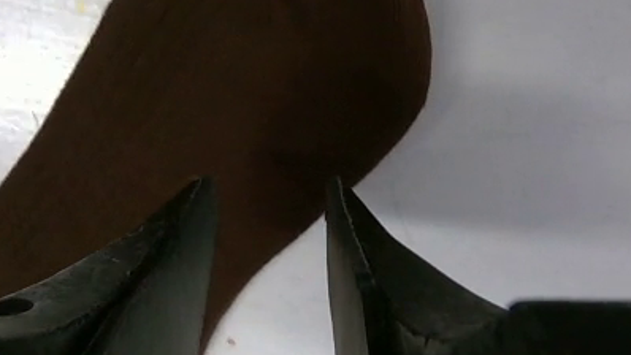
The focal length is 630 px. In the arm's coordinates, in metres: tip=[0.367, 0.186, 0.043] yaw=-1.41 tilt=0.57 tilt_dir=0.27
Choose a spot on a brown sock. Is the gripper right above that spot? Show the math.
Brown sock: at (257, 59)
Where the gripper would land: (279, 157)
Offset right in the image ≈ -0.005 m
Offset up in the image ≈ 0.028 m
Image right, in the arm's axes = (cos(yaw), sin(yaw)) = (cos(-1.41), sin(-1.41)) = (0.160, -0.987)
Image up, in the arm's axes = (-sin(yaw), cos(yaw)) = (0.987, 0.160)
Move = offset right * image right + offset up * image up = -0.005 * (0.160, -0.987) + 0.028 * (0.987, 0.160) = (0.027, 0.009) m
New position = tip + move = (0.367, 0.186) + (0.027, 0.009) = (0.394, 0.195) m
Length of the move = sqrt(0.027^2 + 0.009^2) = 0.028 m
Lined up (within 0.02 m)? 0.028 >= 0.02, so no
